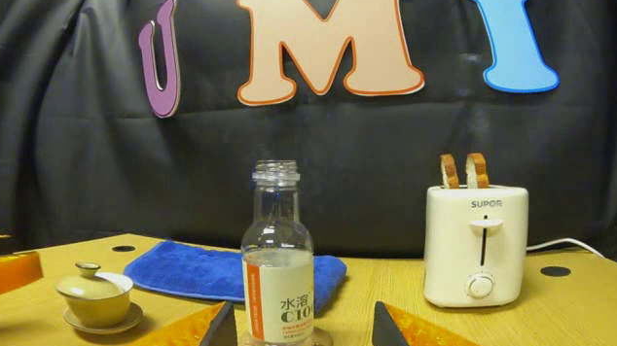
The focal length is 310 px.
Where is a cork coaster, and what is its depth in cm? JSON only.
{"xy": [322, 342], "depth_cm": 25.3}
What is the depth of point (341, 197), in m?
0.536
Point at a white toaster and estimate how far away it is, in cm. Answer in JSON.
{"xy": [478, 216], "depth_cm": 27.6}
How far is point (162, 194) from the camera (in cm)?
66.3
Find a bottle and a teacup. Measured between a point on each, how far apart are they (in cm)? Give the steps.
Bottle: pixel (278, 291), depth ≈ 21.6 cm
Teacup: pixel (92, 291), depth ≈ 21.7 cm
Offset across the image ≈ 18.4 cm
Depth offset = 21.7 − 21.6 = 0.1 cm
Distance = √(offset across the image² + depth offset²) = √(18.4² + 0.1²) = 18.4 cm
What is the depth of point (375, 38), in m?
0.481
